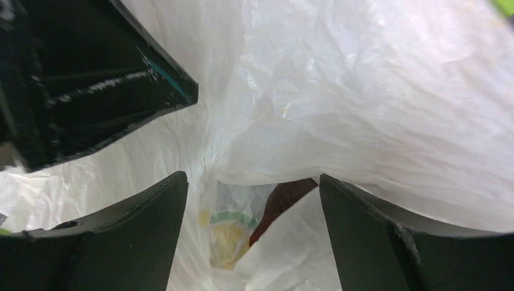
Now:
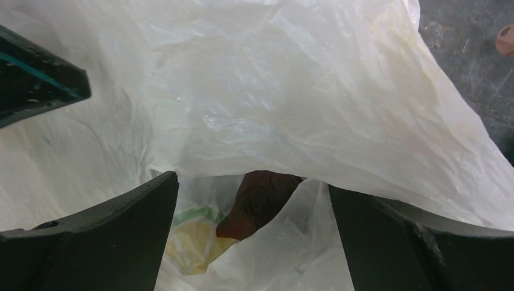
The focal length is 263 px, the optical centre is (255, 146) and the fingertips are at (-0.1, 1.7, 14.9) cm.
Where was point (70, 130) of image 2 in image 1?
[158, 134]
